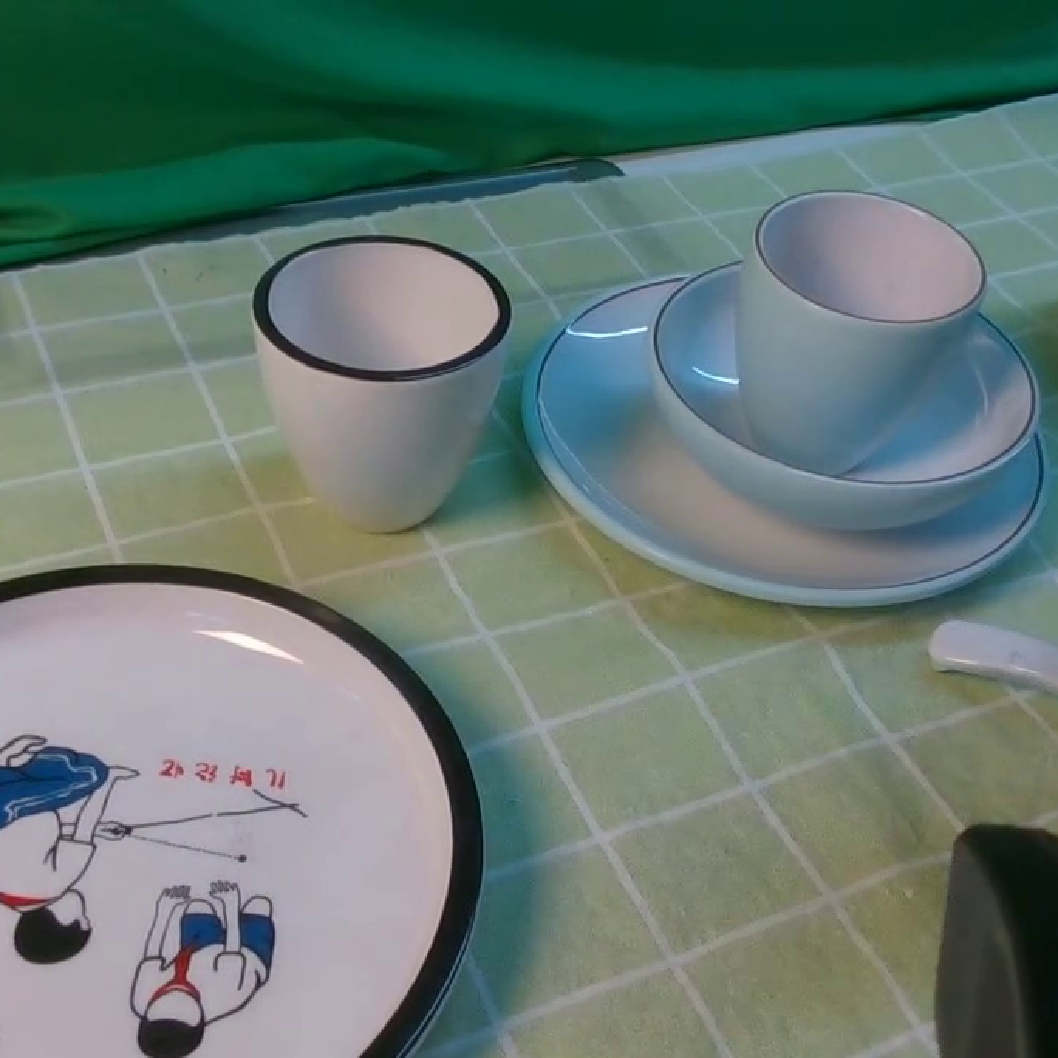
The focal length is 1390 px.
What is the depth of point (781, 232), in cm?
43.7
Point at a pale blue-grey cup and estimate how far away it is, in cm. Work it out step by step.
Pixel: (848, 327)
Edges: (736, 288), (930, 365)
Span in the image = sqrt((930 - 736)^2 + (365 - 288)^2) = 209 px
Physical span: about 6.3 cm
Distance = focal length * physical span / span in the image = 1390 * 6.3 / 209 = 41.9 cm
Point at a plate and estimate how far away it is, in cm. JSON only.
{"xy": [619, 464], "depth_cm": 47.4}
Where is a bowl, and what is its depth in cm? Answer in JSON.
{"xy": [925, 464], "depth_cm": 45.9}
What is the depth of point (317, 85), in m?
0.563
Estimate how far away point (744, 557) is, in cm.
44.6
